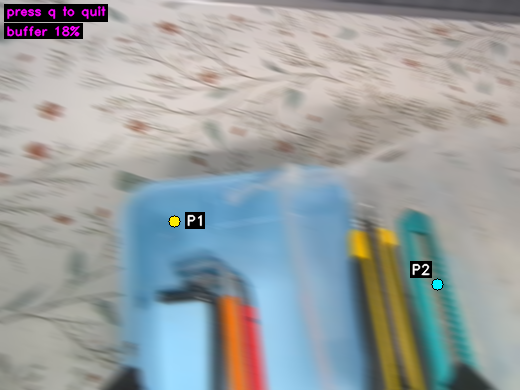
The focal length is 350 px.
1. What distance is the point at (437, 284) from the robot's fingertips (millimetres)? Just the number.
169
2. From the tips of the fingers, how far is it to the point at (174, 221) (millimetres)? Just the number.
198
